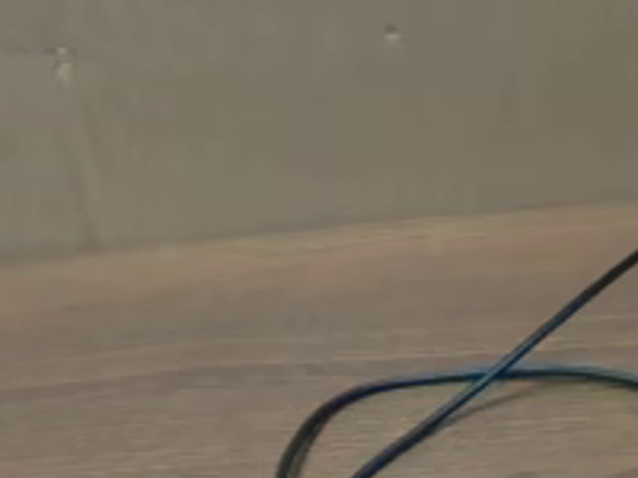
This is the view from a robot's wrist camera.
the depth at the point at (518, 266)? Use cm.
~56.7 centimetres
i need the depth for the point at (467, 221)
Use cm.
~63.1 centimetres
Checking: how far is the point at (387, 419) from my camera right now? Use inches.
~17.7 inches
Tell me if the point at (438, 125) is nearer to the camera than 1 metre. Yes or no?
Yes
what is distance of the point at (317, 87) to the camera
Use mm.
~616 millimetres
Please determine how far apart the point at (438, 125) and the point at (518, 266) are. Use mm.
~106 millimetres
